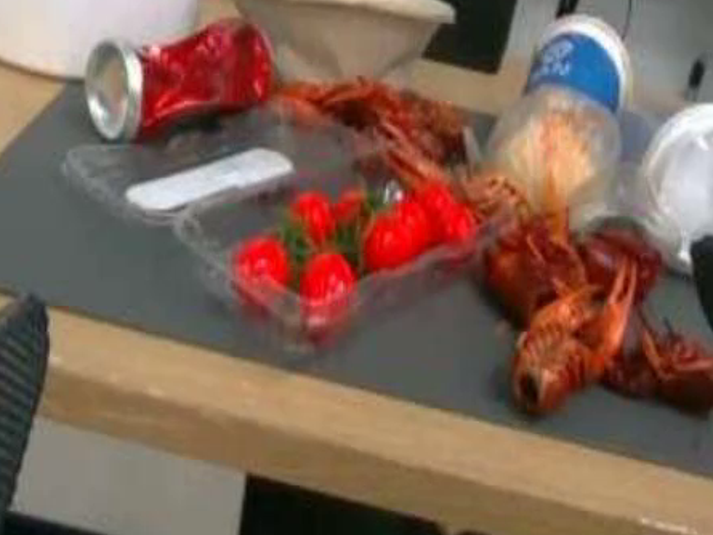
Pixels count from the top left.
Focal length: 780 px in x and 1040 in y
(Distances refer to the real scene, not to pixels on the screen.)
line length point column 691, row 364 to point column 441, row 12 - 318 millimetres
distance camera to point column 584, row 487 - 334 millimetres
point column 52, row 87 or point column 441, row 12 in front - point column 52, row 87
